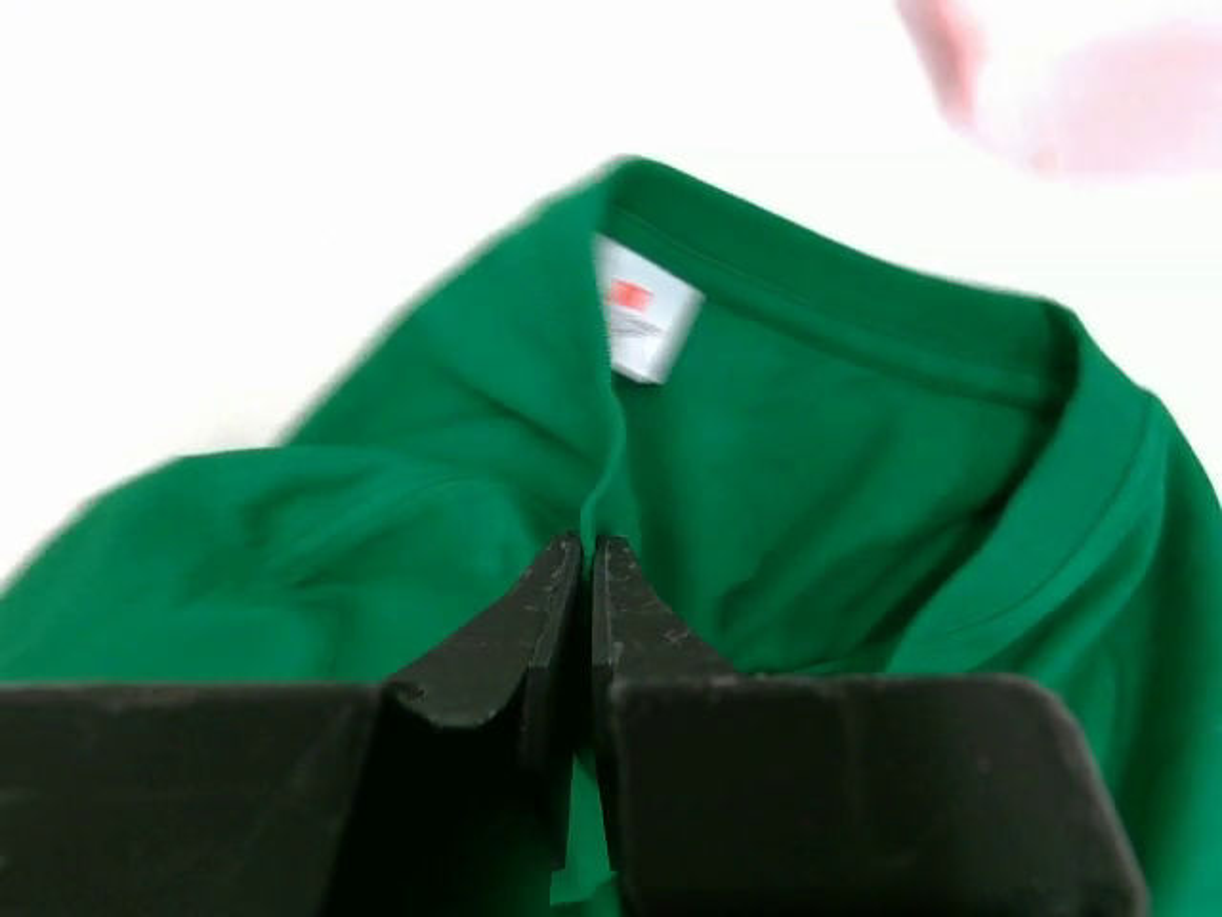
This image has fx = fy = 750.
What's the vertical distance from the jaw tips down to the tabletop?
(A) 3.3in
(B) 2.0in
(B) 2.0in
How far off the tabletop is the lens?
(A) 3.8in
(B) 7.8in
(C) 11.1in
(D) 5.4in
(B) 7.8in
